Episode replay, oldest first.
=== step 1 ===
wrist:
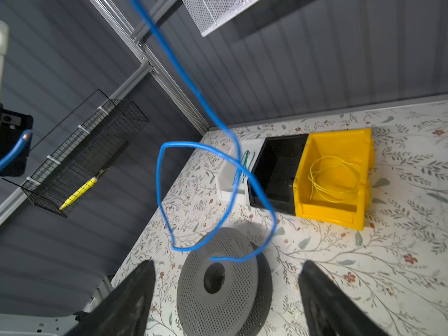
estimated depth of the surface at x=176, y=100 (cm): 88.7
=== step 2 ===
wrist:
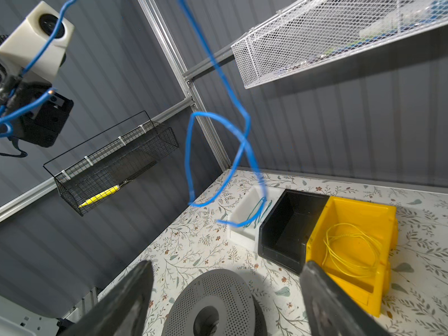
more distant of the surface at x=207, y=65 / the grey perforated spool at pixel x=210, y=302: surface at x=207, y=65
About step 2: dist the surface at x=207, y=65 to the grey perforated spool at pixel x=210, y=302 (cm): 70.1
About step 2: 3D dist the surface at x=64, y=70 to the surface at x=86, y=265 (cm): 63.4
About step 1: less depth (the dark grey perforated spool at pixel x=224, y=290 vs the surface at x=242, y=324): surface at x=242, y=324
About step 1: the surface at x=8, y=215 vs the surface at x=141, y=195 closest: surface at x=8, y=215
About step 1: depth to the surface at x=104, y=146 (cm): 63.5
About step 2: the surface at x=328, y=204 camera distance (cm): 43.2
